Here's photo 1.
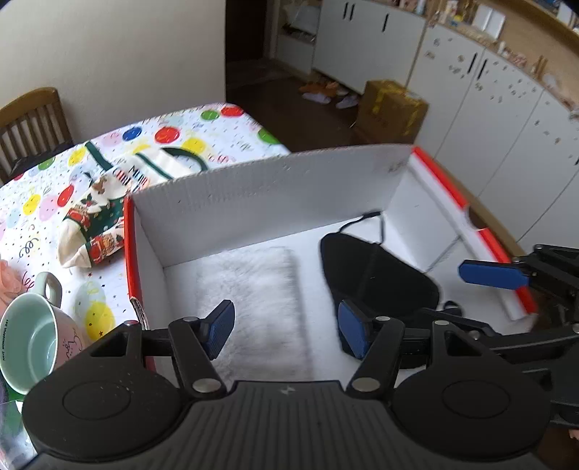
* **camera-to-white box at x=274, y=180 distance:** 21.9 centimeters
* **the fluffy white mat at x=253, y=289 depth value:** 22.4 centimeters
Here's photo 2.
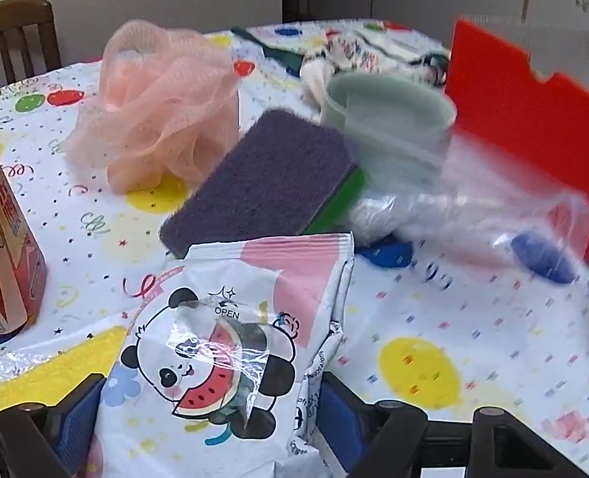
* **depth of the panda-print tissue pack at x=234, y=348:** 12.7 centimeters
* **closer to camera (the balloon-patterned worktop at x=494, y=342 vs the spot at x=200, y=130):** the balloon-patterned worktop at x=494, y=342
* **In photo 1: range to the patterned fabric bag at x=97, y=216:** 25.4 centimeters
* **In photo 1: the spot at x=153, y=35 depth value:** 70.6 centimeters
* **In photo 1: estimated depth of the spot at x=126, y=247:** 14.5 centimeters
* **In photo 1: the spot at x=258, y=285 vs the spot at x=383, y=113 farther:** the spot at x=383, y=113
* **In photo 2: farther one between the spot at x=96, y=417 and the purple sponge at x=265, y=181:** the purple sponge at x=265, y=181
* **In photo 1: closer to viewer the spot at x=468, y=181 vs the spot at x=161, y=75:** the spot at x=161, y=75
